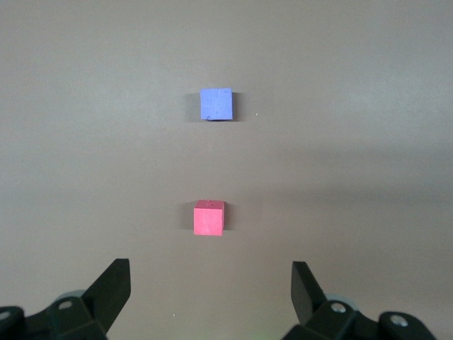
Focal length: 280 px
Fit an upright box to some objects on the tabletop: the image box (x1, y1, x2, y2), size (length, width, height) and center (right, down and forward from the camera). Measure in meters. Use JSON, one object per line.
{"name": "pink cube", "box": [194, 200, 225, 236], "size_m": [0.066, 0.060, 0.057], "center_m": [-0.034, 0.101, 0.607]}

